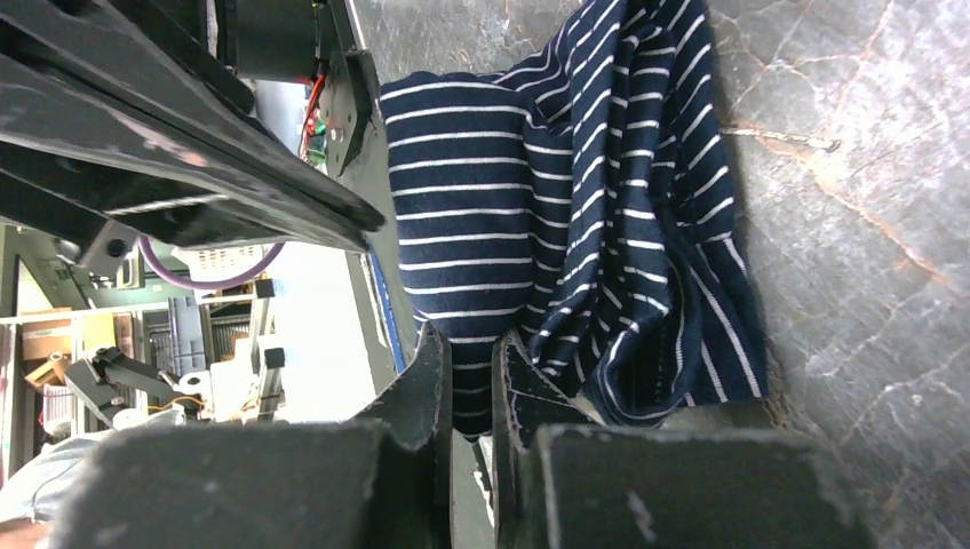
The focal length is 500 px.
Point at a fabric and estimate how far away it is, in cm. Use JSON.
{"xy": [564, 195], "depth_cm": 12.3}
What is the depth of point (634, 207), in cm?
10.9
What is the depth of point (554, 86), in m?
0.13
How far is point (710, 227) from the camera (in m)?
0.11
